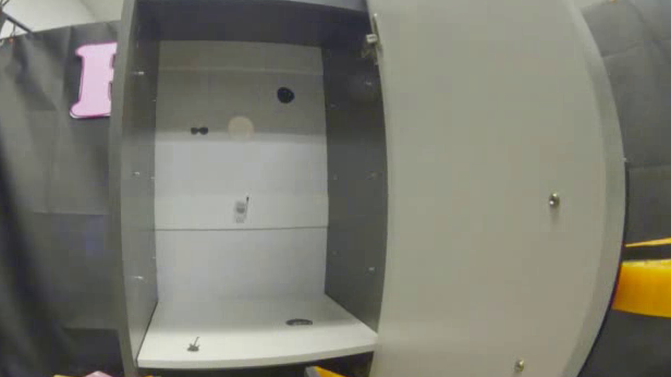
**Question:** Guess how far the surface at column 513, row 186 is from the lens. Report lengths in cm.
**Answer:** 31.0 centimeters

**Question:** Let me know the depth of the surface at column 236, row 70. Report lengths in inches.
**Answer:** 27.7 inches

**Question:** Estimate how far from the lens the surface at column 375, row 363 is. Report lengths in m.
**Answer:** 0.487 meters

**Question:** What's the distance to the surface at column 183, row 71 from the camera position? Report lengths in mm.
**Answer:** 657 millimeters

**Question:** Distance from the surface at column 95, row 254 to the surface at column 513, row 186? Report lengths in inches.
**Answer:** 39.8 inches

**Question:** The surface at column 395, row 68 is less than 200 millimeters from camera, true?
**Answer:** no

